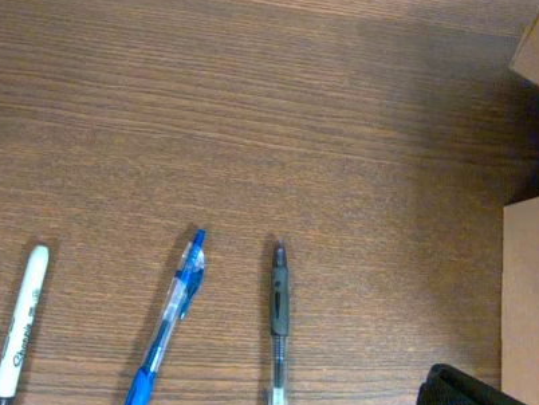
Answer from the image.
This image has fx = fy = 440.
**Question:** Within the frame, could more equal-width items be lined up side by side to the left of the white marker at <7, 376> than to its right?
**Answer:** no

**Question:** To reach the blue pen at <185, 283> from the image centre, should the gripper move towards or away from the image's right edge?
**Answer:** away from

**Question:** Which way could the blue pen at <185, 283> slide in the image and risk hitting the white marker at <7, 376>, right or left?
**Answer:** left

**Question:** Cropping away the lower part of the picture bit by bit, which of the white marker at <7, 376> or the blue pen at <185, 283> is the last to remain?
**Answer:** the blue pen

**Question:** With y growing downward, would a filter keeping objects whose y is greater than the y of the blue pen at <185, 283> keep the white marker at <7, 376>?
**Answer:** yes

